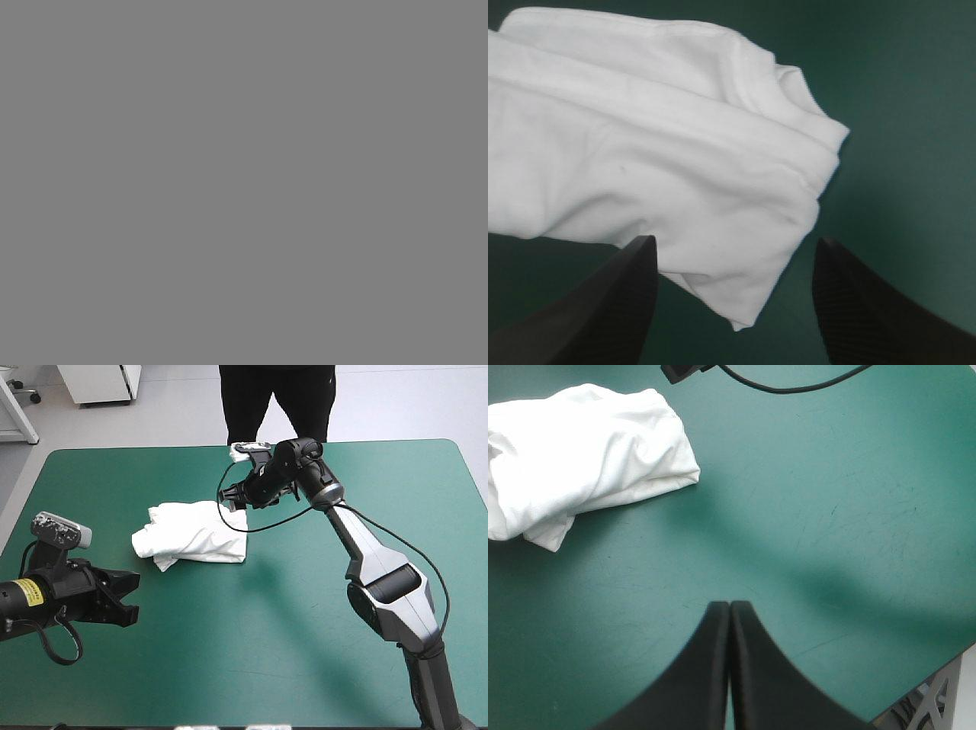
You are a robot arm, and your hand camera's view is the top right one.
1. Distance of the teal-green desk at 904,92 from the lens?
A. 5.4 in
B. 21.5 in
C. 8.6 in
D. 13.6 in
C
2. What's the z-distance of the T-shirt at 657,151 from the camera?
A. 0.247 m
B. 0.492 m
A
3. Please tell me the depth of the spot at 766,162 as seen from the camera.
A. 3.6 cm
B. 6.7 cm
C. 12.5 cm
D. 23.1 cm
D
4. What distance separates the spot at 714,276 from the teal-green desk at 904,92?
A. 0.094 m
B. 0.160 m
B
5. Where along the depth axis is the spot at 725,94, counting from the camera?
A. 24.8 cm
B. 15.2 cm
A
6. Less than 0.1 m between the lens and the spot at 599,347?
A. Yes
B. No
A
